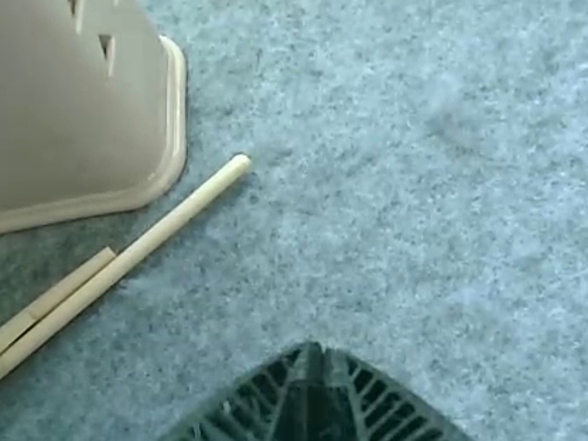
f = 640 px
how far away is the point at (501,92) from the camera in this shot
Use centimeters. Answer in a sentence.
The point at (501,92) has a depth from the camera of 20.1 cm.
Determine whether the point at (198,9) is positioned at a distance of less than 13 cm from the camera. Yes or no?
No.
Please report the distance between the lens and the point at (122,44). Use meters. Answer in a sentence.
In this image, the depth of the point at (122,44) is roughly 0.195 m.
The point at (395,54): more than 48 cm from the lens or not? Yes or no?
No.
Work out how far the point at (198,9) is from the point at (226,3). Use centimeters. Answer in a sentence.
From the point at (198,9) to the point at (226,3) it is 1.1 cm.
